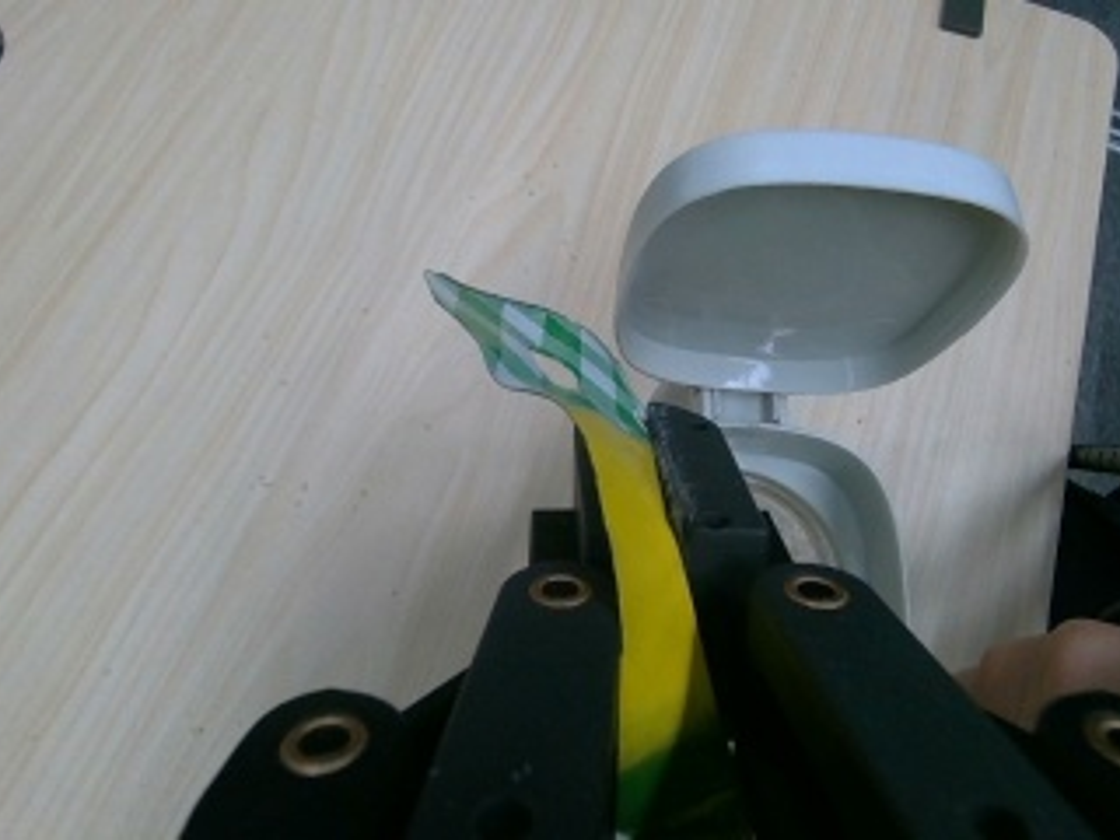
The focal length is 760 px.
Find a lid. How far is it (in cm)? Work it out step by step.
Position in the image: (827, 246)
Edge pixels: (624, 264), (1020, 264)
Apparent size = 1020 - 624 = 396 px
True size ~ 7.3 cm
Distance = focal length * true size / apparent size = 760 * 7.3 / 396 = 14.0 cm
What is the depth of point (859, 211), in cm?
13.7
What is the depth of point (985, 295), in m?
0.15
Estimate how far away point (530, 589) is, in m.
0.07
